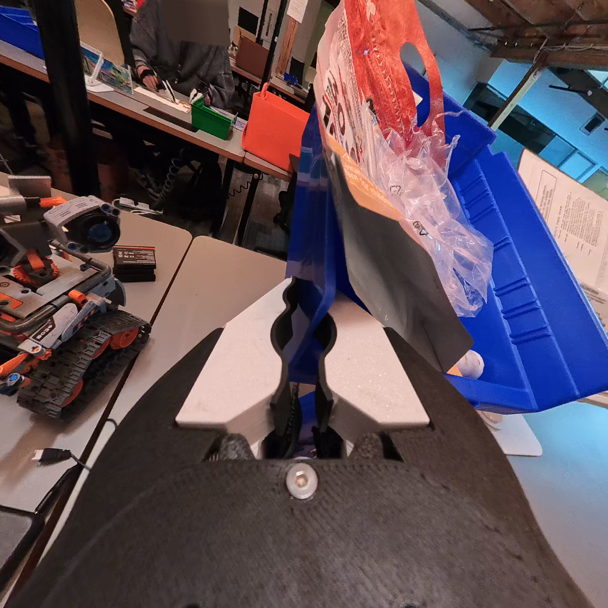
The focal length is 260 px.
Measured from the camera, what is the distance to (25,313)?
20.5cm

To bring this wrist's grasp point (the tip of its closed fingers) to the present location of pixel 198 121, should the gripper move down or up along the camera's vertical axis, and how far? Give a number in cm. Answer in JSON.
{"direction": "up", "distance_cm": 98.5}

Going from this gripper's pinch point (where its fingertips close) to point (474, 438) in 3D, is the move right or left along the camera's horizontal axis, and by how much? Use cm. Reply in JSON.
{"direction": "right", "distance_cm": 4.0}

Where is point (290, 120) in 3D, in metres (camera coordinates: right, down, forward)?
(-0.070, -0.962, 1.334)

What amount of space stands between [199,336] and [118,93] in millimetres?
1681

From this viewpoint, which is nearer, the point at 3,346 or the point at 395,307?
the point at 395,307

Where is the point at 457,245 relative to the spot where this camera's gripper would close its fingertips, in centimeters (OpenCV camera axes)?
(12.0, -3.0, 4.9)

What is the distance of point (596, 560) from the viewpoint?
15.74 inches

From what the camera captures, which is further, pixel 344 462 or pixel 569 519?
pixel 569 519

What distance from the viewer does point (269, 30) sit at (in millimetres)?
4055

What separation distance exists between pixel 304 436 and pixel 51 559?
28.9cm

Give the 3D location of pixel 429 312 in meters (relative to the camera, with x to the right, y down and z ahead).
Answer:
(0.062, 0.004, 0.126)

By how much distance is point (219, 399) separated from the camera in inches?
2.71

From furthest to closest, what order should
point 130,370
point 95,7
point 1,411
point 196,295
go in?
point 95,7 > point 196,295 > point 130,370 > point 1,411

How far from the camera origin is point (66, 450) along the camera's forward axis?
24.0 centimetres

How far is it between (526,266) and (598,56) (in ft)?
23.880

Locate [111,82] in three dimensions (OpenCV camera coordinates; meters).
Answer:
(-1.008, -1.161, 1.339)

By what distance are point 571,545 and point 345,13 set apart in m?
0.718

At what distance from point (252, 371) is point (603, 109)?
8.422 m

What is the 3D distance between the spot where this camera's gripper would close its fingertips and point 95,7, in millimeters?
1763

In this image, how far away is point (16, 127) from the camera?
60.29 inches

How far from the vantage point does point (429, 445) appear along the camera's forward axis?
5.9 cm

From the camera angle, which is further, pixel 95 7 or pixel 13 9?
pixel 13 9

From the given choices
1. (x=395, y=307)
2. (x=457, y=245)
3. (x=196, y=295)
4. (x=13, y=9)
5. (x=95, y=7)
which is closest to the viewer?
(x=395, y=307)

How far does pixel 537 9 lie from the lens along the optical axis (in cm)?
442.6

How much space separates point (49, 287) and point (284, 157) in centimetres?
149.0

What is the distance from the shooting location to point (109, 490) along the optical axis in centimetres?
5.1
